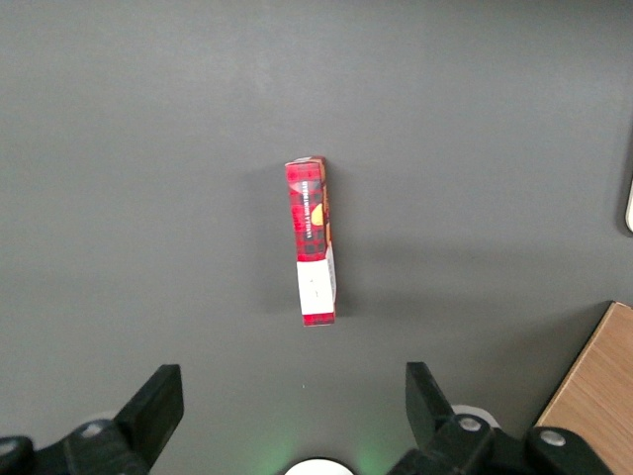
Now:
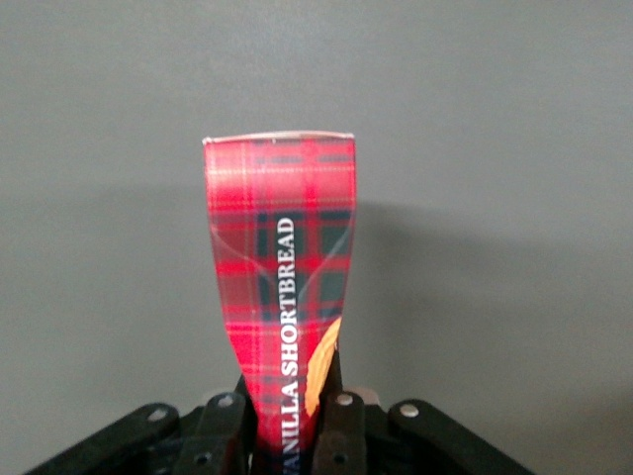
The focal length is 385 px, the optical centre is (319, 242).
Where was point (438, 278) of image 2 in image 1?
[412, 255]
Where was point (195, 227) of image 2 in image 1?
[254, 230]
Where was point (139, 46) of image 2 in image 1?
[220, 121]
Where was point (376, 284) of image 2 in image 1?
[372, 261]
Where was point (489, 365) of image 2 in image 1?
[449, 311]
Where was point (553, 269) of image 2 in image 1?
[485, 245]
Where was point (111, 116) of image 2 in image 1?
[201, 163]
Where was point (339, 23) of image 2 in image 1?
[340, 102]
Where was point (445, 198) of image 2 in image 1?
[412, 204]
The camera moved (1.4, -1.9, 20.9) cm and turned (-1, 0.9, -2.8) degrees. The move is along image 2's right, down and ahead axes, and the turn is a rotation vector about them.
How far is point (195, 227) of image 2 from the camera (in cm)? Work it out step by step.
Same point in image 1: (254, 230)
Lens distortion: small
Without the rotation = (254, 230) rotated by (1, -0.9, 2.8) degrees = (249, 220)
Parallax in x = 249 - 195 = 54 px
Pixels from centre = 249 - 319 = -70 px
Depth = (focal length · move right - pixels from centre · move ahead) / parallax = (385 · 1.4 - (-70) · 20.9) / 54 = (539 - (-1463)) / 54 = 2002 / 54 = 37.1 cm
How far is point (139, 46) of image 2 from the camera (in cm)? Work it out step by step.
Same point in image 1: (220, 121)
Lens distortion: small
Without the rotation = (220, 121) rotated by (1, -0.9, 2.8) degrees = (219, 108)
Parallax in x = 219 - 139 = 80 px
Pixels from centre = 219 - 319 = -100 px
Depth = (focal length · move right - pixels from centre · move ahead) / parallax = (385 · 1.4 - (-100) · 20.9) / 80 = (539 - (-2090)) / 80 = 2629 / 80 = 32.9 cm
